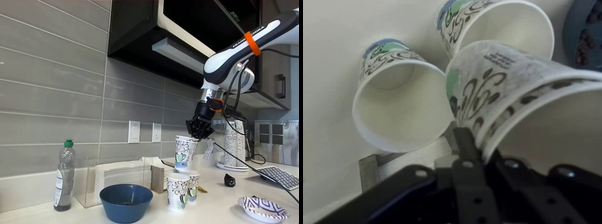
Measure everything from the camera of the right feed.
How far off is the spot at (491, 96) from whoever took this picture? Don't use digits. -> One hundred fifty-three millimetres
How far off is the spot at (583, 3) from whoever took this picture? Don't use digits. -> Three hundred sixty-four millimetres
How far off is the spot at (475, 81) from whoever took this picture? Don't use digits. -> One hundred seventy-five millimetres
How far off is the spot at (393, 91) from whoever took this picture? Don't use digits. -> Three hundred eighty millimetres
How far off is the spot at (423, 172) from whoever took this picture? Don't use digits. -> One hundred twenty millimetres
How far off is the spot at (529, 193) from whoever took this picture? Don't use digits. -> One hundred five millimetres
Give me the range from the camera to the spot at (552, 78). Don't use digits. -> One hundred forty millimetres
